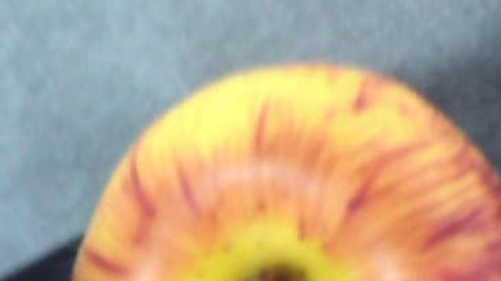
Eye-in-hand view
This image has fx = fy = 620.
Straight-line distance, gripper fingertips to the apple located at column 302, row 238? Around 58 millimetres, I'd say.
